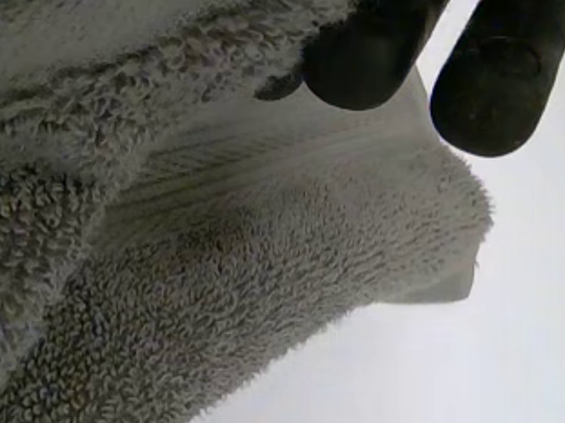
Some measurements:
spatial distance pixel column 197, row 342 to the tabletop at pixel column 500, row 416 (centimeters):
18.2
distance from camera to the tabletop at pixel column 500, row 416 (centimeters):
29.3
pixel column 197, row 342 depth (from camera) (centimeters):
15.3
